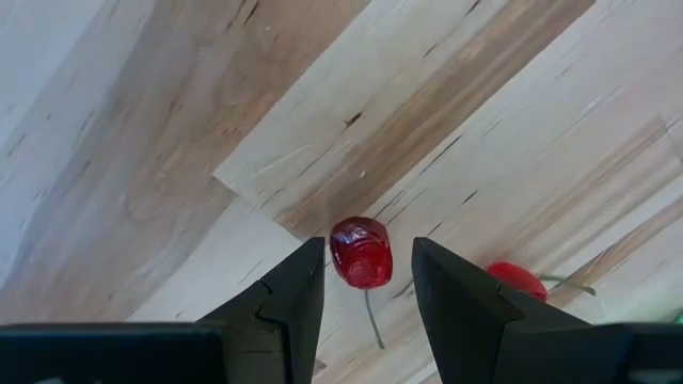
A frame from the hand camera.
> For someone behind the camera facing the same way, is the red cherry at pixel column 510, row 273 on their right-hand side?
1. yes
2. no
1
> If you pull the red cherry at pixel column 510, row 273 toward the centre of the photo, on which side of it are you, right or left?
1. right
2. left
2
